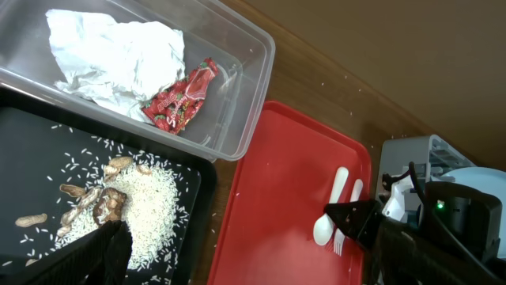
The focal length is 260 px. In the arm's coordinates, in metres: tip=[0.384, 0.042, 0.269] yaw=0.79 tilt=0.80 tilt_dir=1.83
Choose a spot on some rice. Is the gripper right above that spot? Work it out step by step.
Rice: pixel (146, 197)
Where the gripper would land: (154, 207)
Gap right in the image ≈ -0.011 m
Gap up in the image ≈ 0.012 m
Image right, in the arm's axes = (cos(yaw), sin(yaw)) = (cos(0.79), sin(0.79)) = (0.704, 0.710)
Image up, in the arm's axes = (-sin(yaw), cos(yaw)) = (-0.710, 0.704)
Move = gap right × image right + gap up × image up = -0.011 × (0.704, 0.710) + 0.012 × (-0.710, 0.704) = (-0.016, 0.001) m
New position = tip + move = (0.384, 0.042) + (-0.016, 0.001) = (0.368, 0.043) m
Distance to move = √((-0.016)² + 0.001²) = 0.016 m
Lined up (within 0.02 m)? 0.016 < 0.02, so yes
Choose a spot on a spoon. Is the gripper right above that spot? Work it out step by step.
Spoon: pixel (323, 230)
Where the gripper would land: (154, 207)
Gap right in the image ≈ 0.285 m
Gap up in the image ≈ -0.041 m
Image right, in the arm's axes = (cos(yaw), sin(yaw)) = (cos(0.79), sin(0.79)) = (0.704, 0.710)
Image up, in the arm's axes = (-sin(yaw), cos(yaw)) = (-0.710, 0.704)
Move = gap right × image right + gap up × image up = 0.285 × (0.704, 0.710) + (-0.041) × (-0.710, 0.704) = (0.230, 0.173) m
New position = tip + move = (0.384, 0.042) + (0.230, 0.173) = (0.614, 0.215) m
Distance to move = √(0.230² + 0.173²) = 0.288 m
Lined up (within 0.02 m)? 0.288 ≥ 0.02, so no
